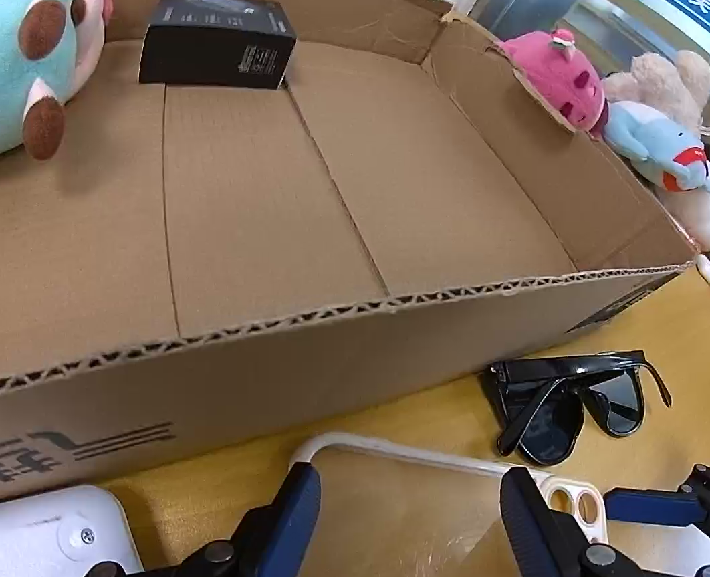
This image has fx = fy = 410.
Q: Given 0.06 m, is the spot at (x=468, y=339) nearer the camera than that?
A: No.
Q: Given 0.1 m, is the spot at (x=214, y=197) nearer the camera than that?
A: No.
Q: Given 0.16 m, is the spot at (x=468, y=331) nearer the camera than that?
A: Yes.
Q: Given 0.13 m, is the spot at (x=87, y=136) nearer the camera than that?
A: No.
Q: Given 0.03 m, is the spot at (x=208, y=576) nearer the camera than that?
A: No.
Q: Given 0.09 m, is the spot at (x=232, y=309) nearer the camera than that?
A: No.
